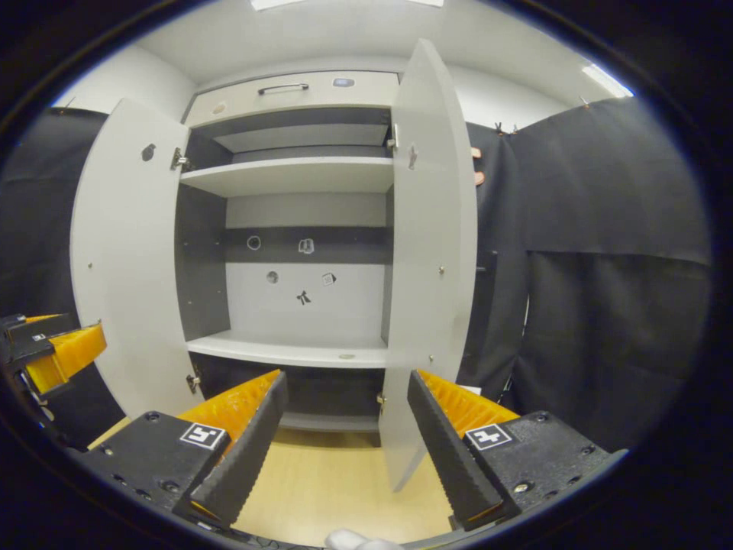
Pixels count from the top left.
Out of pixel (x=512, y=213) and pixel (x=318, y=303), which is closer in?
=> pixel (x=318, y=303)
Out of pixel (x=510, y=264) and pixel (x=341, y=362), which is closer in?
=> pixel (x=341, y=362)
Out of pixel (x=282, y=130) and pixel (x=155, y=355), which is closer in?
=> pixel (x=155, y=355)
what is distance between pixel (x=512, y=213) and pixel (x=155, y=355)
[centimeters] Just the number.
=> 142.0
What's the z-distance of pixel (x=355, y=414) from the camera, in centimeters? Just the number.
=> 56.7
